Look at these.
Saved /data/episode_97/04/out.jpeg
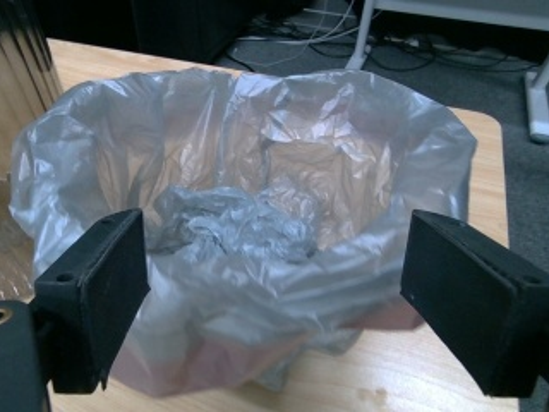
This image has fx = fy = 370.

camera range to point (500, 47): 1.9 meters.
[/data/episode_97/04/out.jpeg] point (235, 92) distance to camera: 0.3 meters.
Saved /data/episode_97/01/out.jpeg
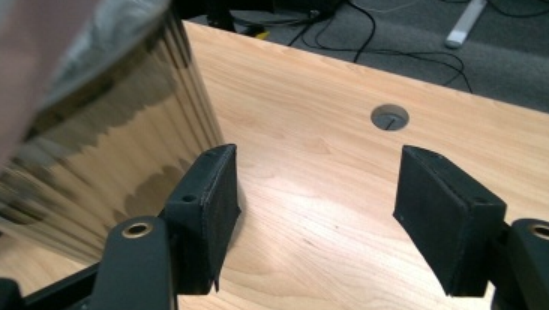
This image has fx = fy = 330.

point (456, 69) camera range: 1.3 meters.
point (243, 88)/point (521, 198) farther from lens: Point (243, 88).
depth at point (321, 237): 0.4 meters.
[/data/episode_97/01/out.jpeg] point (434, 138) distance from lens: 0.4 meters.
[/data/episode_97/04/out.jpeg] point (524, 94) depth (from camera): 1.7 meters.
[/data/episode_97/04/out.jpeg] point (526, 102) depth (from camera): 1.6 meters.
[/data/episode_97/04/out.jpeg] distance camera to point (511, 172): 1.3 meters.
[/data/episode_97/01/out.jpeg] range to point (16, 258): 0.4 meters.
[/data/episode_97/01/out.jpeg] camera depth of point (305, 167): 0.4 meters.
